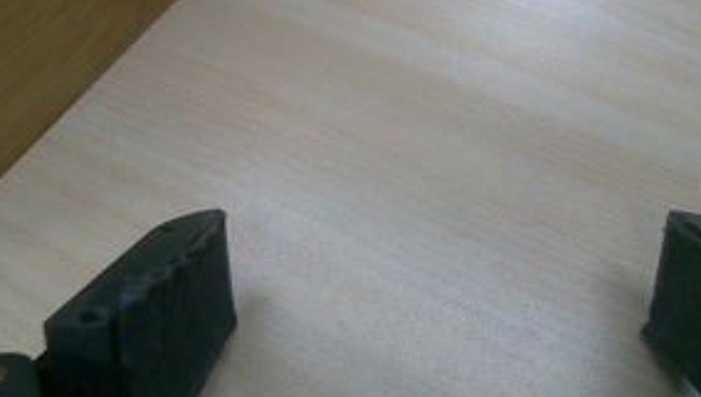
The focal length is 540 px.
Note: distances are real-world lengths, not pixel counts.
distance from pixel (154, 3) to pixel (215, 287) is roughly 9.0 centimeters
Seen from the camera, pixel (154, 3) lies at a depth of 14.1 centimeters.
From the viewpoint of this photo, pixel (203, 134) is 12.7 centimeters away.
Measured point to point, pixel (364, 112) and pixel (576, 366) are 7.1 centimeters apart.
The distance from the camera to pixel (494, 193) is 11.5 centimeters.
